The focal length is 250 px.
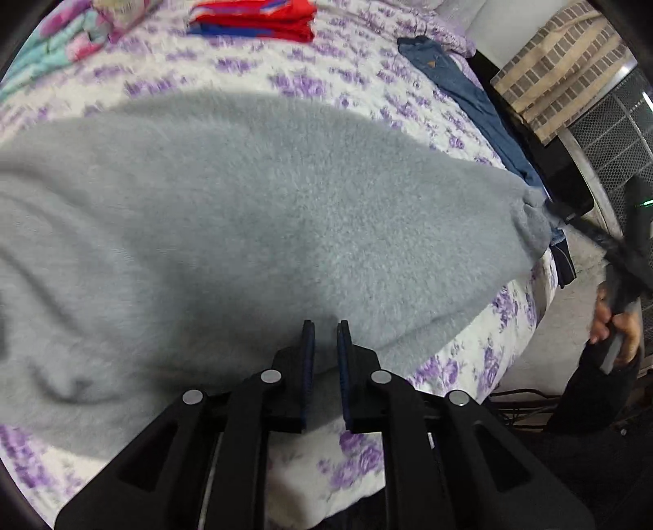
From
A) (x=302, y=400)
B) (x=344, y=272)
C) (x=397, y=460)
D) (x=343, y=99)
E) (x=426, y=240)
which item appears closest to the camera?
(x=397, y=460)

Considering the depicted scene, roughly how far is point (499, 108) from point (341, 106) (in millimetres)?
776

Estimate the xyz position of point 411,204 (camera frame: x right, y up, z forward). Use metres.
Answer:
(0.064, 0.047, 0.172)

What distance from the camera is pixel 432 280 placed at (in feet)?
0.53

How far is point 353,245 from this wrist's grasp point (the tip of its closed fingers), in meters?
0.05

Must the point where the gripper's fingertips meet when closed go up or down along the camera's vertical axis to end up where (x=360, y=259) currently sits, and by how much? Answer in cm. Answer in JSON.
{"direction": "up", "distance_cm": 4.0}

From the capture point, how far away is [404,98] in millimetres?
314

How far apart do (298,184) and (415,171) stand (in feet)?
0.35

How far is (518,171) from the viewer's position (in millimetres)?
406

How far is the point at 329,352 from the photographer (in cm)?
12.3

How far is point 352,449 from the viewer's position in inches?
4.84

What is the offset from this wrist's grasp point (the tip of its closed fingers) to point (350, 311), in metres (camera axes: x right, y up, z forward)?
(0.014, 0.012, 0.001)

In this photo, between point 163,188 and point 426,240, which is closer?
point 163,188

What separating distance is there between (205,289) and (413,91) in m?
0.46

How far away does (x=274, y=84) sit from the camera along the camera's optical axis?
215mm

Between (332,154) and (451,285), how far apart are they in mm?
127

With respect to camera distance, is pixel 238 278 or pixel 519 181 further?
pixel 519 181

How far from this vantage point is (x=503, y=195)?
237 mm

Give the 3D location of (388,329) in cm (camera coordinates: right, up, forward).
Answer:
(3.7, -3.5, 13.7)

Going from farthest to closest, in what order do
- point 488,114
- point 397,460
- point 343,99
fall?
point 488,114 → point 343,99 → point 397,460

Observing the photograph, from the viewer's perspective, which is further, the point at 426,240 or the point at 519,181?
the point at 519,181

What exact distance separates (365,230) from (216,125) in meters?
0.12

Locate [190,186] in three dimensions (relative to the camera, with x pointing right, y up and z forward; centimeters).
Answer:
(-7.6, 4.6, 12.2)

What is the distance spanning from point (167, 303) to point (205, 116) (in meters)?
0.14

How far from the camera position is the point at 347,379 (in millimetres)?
78

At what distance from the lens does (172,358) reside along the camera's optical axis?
0.307ft

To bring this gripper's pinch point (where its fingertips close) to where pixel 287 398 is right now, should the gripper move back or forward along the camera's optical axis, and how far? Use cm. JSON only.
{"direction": "back", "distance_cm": 6.2}
